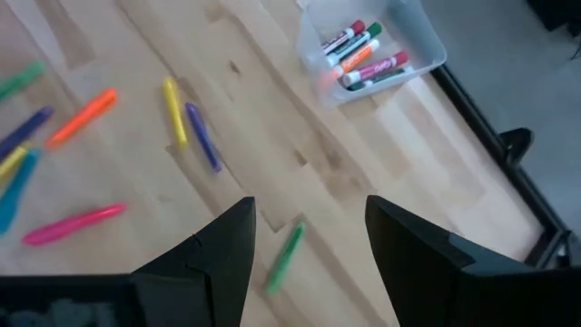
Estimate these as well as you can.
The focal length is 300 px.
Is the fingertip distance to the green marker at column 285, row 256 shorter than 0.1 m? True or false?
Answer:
False
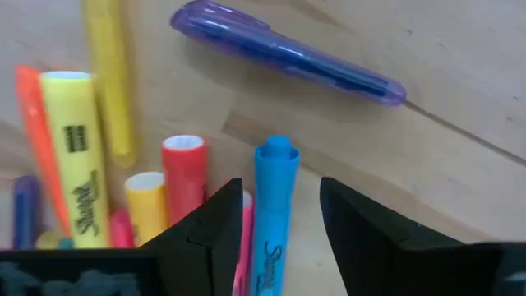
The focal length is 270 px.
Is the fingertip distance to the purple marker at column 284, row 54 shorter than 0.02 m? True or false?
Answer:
False
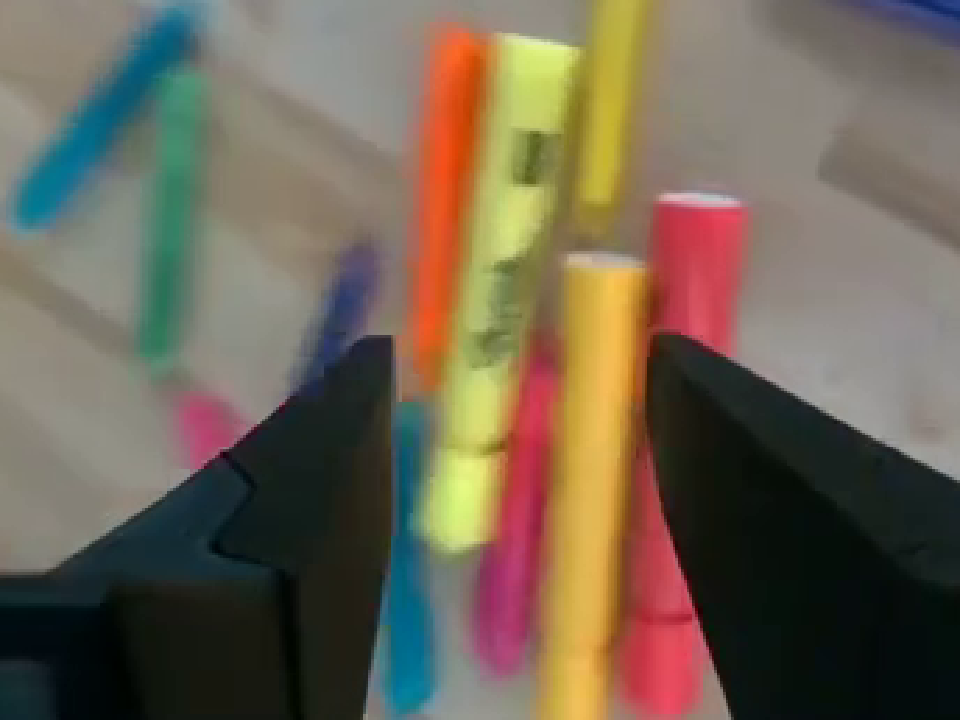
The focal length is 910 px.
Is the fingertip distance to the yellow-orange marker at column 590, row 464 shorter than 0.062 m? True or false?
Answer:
False
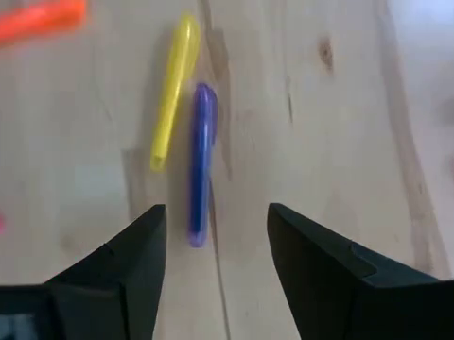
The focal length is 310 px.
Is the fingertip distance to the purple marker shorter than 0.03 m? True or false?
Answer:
False
